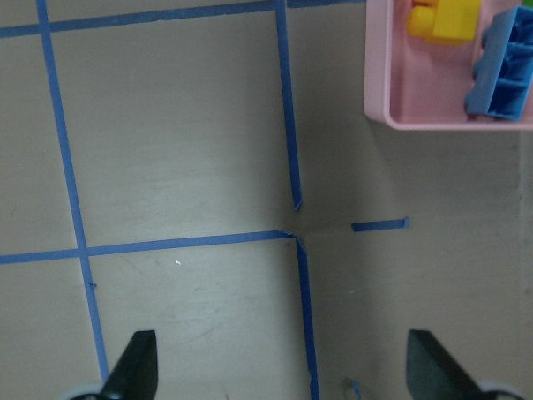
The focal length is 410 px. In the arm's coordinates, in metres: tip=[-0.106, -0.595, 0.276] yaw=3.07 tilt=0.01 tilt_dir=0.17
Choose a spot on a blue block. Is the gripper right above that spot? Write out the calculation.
Blue block: at (502, 75)
Going straight down, the gripper lands at: (268, 212)
Offset right in the picture ≈ 0.224 m
Offset up in the picture ≈ 0.132 m
Picture right, in the arm's axes = (cos(yaw), sin(yaw)) = (cos(3.07), sin(3.07)) = (-0.997, 0.072)
Picture up, in the arm's axes = (-sin(yaw), cos(yaw)) = (-0.072, -0.997)
Move = offset right * picture right + offset up * picture up = 0.224 * (-0.997, 0.072) + 0.132 * (-0.072, -0.997) = (-0.233, -0.115) m
Target = tip + move = (-0.106, -0.595) + (-0.233, -0.115) = (-0.339, -0.710) m
Distance to move = sqrt((-0.233)^2 + (-0.115)^2) = 0.260 m
Lined up (within 0.02 m)? 0.260 >= 0.02, so no
